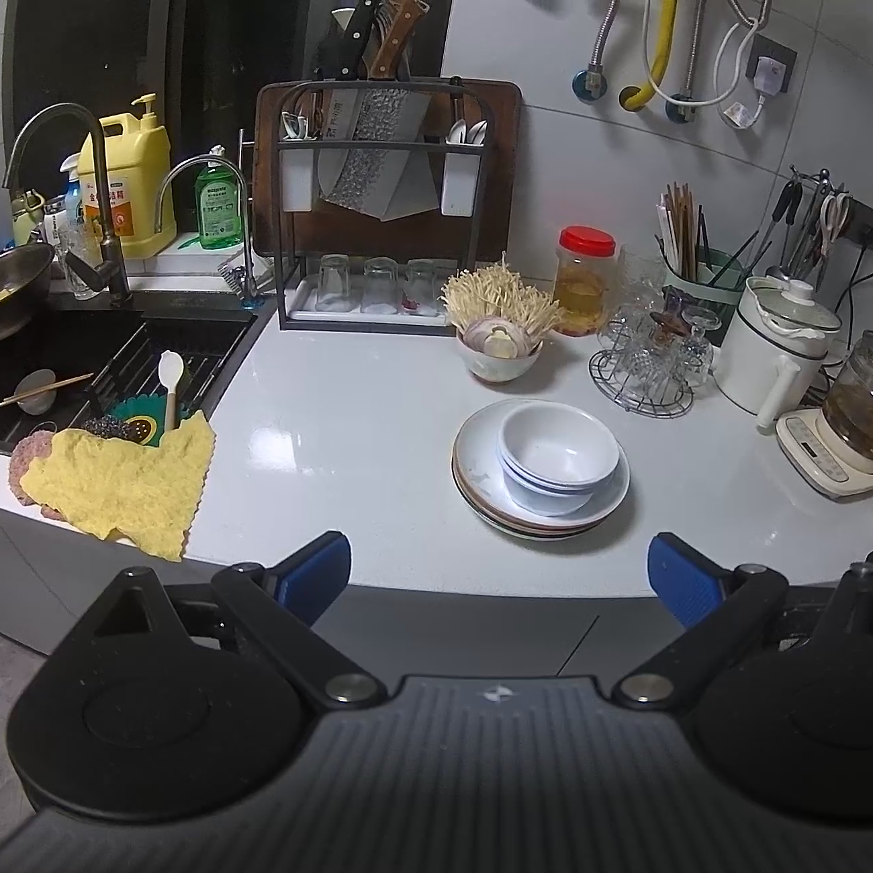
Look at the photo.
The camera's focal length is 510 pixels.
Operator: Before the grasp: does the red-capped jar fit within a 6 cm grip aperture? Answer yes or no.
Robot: No
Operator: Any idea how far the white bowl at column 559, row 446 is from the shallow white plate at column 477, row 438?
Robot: About 9.1 cm
